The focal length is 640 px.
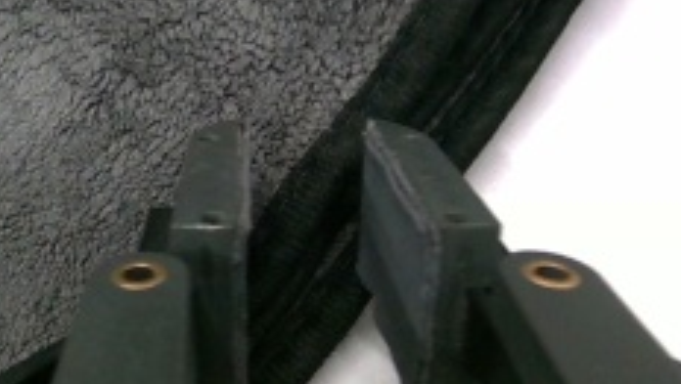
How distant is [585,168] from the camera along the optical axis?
4.88 inches

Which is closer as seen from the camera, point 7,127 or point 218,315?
point 218,315

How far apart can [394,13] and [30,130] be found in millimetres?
79

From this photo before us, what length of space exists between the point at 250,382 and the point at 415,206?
0.051m

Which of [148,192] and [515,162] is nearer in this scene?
[148,192]

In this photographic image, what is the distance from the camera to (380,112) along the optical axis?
0.323ft

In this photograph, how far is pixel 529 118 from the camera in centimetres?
13.0

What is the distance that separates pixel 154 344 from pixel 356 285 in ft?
0.176

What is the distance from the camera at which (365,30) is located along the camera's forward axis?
121 millimetres

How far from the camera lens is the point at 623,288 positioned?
113 millimetres

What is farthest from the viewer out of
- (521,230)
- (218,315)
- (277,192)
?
(521,230)

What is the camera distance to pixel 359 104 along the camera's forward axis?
3.93 inches

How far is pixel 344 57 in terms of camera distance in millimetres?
120

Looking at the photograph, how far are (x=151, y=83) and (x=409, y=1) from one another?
2.11 inches

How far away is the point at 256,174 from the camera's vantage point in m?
0.097

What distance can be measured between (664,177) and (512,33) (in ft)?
0.125

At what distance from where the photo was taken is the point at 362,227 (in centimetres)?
9.3

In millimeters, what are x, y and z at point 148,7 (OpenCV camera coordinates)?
(-42, -41, 134)

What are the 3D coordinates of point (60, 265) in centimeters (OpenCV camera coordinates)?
(-4.4, 1.2, 9.7)

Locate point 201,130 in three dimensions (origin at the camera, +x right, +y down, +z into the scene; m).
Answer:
(-0.021, -0.009, 0.095)

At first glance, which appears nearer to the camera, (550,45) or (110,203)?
(110,203)

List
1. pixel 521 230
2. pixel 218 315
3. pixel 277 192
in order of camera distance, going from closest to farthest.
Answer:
pixel 218 315
pixel 277 192
pixel 521 230

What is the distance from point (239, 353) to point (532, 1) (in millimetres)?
96
